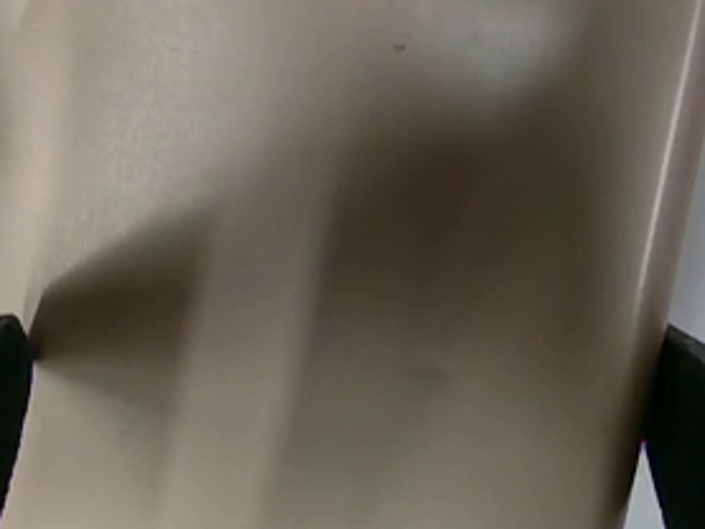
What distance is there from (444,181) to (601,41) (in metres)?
0.03

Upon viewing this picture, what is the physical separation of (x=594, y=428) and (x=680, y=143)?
1.49 inches

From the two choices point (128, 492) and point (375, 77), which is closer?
point (375, 77)

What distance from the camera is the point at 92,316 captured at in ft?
0.47

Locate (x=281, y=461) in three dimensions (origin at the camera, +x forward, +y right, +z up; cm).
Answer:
(14.1, -1.0, -2.8)

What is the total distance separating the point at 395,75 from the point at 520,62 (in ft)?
0.05

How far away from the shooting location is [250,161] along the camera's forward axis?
13.1 cm

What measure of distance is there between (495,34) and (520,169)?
0.02 meters

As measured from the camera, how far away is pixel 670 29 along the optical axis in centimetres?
11.6

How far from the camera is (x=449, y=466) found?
0.443 ft

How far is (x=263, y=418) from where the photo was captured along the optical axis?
0.458ft

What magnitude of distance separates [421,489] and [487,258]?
0.111ft

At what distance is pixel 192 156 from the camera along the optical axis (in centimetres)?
13.3

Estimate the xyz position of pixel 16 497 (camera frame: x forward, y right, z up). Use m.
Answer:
(0.153, -0.051, -0.035)

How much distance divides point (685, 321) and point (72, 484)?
11.4 centimetres

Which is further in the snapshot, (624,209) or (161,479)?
(161,479)

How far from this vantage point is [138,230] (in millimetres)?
138

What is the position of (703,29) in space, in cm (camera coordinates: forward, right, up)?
(11.6, 4.1, 2.8)

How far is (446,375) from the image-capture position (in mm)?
132

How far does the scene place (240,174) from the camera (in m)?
0.13

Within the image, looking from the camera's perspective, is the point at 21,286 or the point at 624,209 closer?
the point at 624,209
